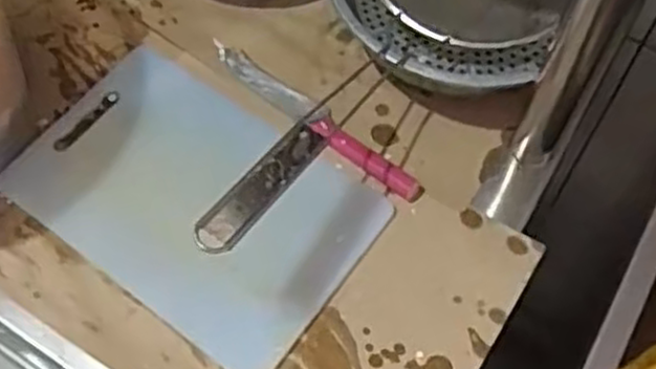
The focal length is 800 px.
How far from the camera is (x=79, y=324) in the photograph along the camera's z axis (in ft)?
2.111

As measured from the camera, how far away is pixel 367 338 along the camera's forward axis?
0.640 meters

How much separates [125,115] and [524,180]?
1.199 feet

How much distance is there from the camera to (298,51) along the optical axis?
30.45 inches

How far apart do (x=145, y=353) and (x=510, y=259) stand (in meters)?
0.302

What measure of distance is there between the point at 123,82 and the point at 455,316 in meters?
0.363

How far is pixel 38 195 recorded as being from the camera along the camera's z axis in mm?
696

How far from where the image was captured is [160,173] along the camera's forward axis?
2.320 feet

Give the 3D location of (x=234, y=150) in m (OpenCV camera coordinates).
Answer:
(-0.085, -0.032, 0.721)

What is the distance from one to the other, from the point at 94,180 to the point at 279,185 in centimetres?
22.7

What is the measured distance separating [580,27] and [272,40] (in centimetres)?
32.0

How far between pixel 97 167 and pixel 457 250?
32.4cm

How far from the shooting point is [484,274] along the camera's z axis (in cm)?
65.9

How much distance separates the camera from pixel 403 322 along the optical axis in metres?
0.643

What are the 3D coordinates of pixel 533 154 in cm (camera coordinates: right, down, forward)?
(17.8, -2.7, 69.5)

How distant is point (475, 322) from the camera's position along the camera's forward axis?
2.109 ft

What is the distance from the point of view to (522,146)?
2.336ft

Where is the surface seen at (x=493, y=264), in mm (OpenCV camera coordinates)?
(135, 64, 662)
